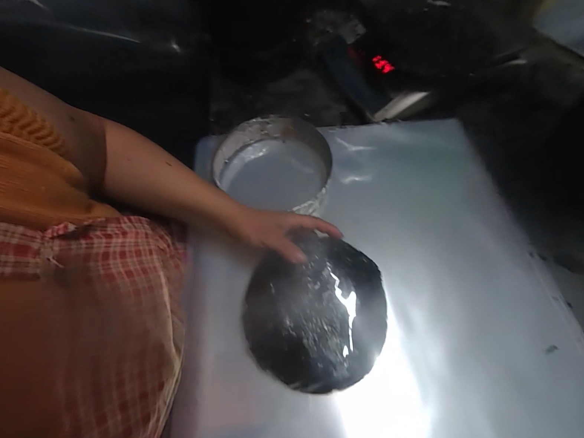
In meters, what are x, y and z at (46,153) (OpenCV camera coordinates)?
(-0.156, -0.041, 0.172)

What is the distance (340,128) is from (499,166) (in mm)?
292

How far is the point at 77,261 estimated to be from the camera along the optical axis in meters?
0.18

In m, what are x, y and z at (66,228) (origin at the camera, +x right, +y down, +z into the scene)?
(-0.141, 0.006, 0.169)

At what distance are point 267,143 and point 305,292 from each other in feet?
1.00

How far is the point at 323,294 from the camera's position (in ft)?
1.03

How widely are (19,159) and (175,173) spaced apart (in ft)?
0.56

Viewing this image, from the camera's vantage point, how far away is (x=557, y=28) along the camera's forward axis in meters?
0.68

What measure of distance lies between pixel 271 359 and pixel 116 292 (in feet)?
0.57

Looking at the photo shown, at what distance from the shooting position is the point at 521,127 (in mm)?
508

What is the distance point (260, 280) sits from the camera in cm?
34.3

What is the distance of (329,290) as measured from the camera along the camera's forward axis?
316mm

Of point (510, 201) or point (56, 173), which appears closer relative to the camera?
point (56, 173)

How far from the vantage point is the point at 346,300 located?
0.31m

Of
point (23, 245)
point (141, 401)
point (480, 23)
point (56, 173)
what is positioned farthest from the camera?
point (480, 23)

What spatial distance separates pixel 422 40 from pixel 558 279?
44.9 cm

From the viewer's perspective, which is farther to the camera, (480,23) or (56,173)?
(480,23)

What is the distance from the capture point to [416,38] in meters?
0.50

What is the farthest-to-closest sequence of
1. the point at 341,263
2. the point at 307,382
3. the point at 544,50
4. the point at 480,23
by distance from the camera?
the point at 544,50 → the point at 480,23 → the point at 341,263 → the point at 307,382

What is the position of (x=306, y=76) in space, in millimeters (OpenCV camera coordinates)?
(34, -336, 639)

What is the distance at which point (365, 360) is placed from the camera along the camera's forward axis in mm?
294

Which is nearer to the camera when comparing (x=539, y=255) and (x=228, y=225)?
(x=228, y=225)

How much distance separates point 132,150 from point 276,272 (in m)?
0.22
